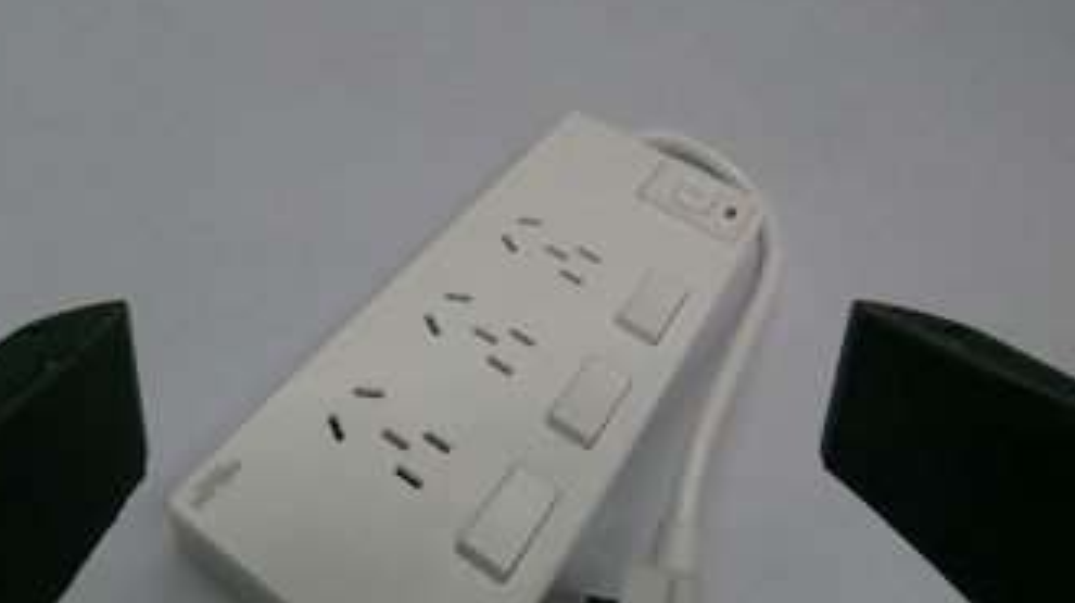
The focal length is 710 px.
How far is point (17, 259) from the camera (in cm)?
23.6
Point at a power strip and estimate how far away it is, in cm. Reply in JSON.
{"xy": [386, 510], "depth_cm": 17.4}
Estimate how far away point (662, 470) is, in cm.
21.5
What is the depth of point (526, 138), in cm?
30.6
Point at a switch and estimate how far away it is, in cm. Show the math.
Pixel: (500, 532)
Edges: (483, 505), (529, 536)
Size in pixels = sqrt((529 - 483)^2 + (536 - 505)^2) = 55 px
Actual size ≈ 1.3 cm
Distance = focal length * actual size / size in pixels = 710 * 1.3 / 55 = 16.8 cm
